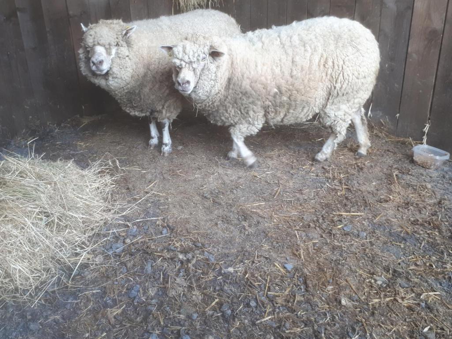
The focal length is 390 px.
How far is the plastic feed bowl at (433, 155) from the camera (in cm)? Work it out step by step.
Endpoints: (412, 148), (448, 159)
Actual size ≈ 39.9 cm
Size in the image = √((448 - 412)² + (159 - 148)²) = 38 px
Depth = focal length · actual size / size in the image = 390 · 39.9 / 38 = 409.5 cm
